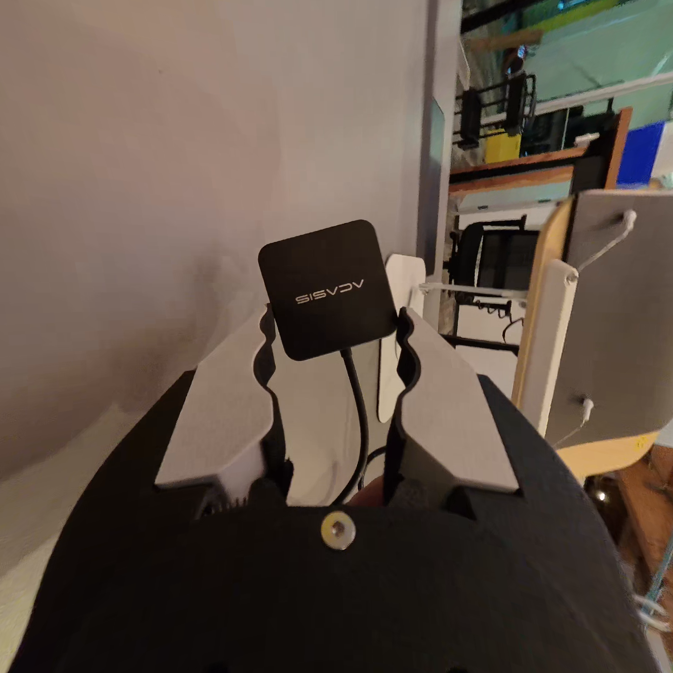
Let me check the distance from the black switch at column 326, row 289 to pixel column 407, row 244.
29.2 centimetres.
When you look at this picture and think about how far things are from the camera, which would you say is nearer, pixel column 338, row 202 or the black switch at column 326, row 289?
The black switch at column 326, row 289.
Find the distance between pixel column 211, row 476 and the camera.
6.2 centimetres.
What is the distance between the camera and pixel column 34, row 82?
9.0 centimetres.
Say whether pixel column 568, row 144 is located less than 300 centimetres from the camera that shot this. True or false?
False.
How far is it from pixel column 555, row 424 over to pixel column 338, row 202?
34.4 centimetres.
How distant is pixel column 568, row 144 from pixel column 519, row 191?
263.1 centimetres.
